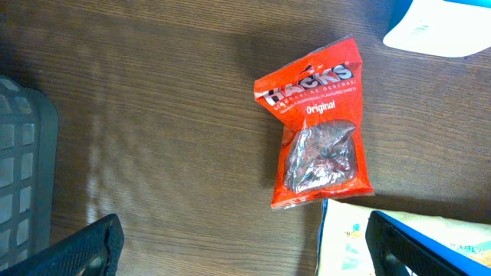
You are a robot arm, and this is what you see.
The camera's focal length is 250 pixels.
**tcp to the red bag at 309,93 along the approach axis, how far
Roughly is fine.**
roughly 145 mm

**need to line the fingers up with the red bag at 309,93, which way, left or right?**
right

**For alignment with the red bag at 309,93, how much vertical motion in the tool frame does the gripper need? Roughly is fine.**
up by 11 mm

